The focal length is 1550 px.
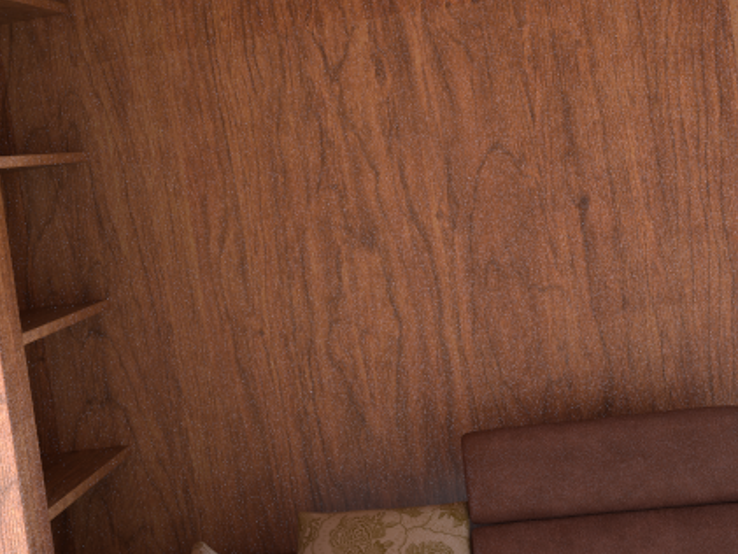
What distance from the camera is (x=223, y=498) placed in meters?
3.94

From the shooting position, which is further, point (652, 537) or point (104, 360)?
point (104, 360)

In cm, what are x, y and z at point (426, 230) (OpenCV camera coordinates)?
(14, -11, 382)

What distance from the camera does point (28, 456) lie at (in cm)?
318

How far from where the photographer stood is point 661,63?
12.2 feet

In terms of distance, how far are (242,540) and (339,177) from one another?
95 cm

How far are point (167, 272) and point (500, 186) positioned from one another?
85 centimetres

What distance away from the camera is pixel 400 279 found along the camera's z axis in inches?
151

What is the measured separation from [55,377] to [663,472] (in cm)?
151

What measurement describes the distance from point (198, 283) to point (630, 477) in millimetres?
1137

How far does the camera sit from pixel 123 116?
3.87m

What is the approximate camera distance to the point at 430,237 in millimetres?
3824

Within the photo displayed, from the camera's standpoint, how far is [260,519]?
12.9 ft

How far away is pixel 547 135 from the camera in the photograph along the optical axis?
12.4 ft

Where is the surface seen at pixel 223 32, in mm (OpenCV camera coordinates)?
(-361, -607, 3828)

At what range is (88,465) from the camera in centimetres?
373

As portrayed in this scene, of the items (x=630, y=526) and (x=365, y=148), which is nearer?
(x=630, y=526)

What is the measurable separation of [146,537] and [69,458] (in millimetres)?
298

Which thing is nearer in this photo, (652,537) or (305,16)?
(652,537)

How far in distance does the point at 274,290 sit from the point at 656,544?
1080 mm

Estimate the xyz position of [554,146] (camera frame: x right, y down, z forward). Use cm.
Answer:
(44, -31, 377)
